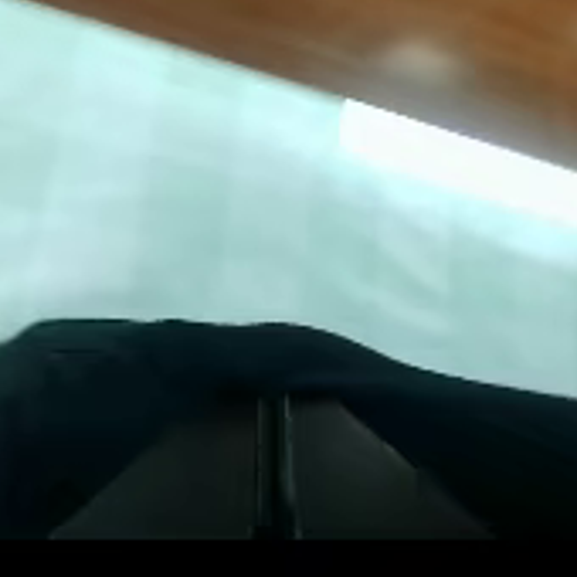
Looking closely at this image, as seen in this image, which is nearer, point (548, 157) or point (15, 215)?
point (15, 215)

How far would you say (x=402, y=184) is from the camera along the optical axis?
1.355 feet

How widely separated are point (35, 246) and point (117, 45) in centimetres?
10.7

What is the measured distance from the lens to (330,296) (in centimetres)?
37.7

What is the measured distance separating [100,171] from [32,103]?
4.1 centimetres

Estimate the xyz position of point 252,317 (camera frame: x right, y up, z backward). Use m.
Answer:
(-0.016, -0.013, -0.358)

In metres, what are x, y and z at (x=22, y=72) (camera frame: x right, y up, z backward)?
(-0.116, 0.094, -0.352)

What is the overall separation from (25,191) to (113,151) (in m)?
0.043

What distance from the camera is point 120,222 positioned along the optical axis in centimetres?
34.7

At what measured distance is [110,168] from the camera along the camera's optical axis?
35.3 cm

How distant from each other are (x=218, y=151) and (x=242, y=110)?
0.087 ft

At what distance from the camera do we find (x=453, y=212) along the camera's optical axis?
16.57 inches

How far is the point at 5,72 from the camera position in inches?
13.73

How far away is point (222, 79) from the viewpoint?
1.275ft

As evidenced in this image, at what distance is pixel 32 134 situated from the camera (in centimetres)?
34.5

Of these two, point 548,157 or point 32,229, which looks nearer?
point 32,229

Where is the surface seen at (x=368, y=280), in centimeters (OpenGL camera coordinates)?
(3.8, 0.4, -38.9)

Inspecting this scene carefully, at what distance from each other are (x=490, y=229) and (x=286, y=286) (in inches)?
4.93

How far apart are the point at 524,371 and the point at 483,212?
0.281 feet

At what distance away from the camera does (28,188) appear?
33.7 centimetres
